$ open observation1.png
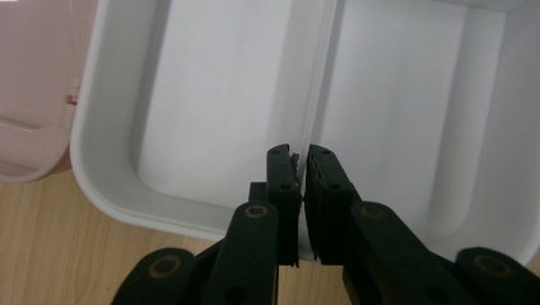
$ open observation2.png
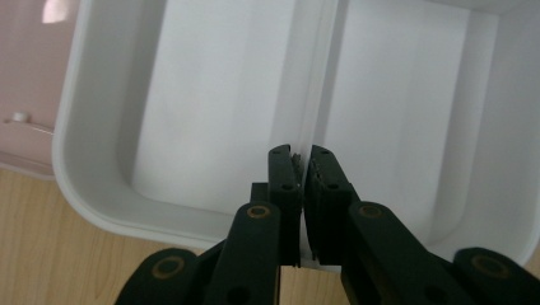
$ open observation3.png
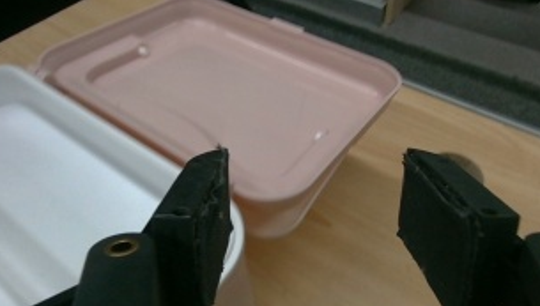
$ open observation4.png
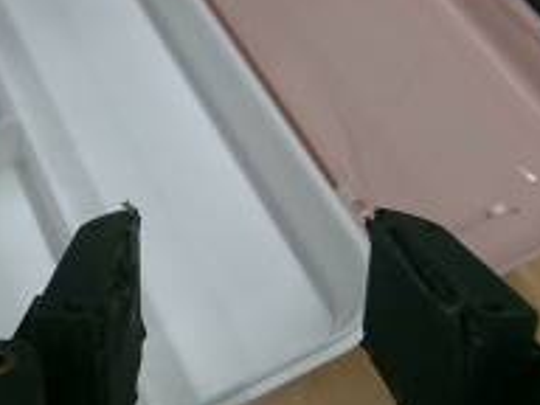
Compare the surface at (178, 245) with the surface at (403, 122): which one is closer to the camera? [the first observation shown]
surface at (403, 122)

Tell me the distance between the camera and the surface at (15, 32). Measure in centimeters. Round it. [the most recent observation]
23

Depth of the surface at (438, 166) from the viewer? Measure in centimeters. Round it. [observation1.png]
19

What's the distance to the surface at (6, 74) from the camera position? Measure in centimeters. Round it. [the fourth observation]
22

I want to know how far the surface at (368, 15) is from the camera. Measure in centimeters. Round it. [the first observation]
19

